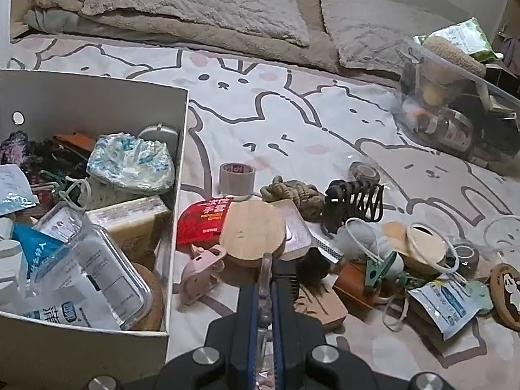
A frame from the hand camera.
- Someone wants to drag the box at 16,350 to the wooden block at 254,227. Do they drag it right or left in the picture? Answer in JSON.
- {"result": "right"}
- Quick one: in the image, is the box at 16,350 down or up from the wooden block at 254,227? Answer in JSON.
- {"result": "down"}
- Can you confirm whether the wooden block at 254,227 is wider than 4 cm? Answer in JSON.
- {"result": true}
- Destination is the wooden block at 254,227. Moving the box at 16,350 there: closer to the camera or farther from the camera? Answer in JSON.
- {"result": "farther"}
